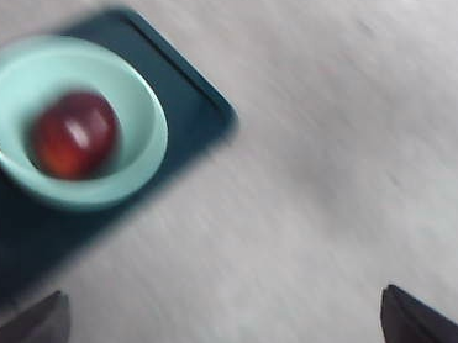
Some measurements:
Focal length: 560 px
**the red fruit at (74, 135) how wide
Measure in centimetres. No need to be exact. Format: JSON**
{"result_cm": 6}

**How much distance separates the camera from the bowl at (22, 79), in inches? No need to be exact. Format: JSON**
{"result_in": 16}

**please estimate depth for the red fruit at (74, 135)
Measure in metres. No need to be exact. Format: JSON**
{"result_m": 0.37}

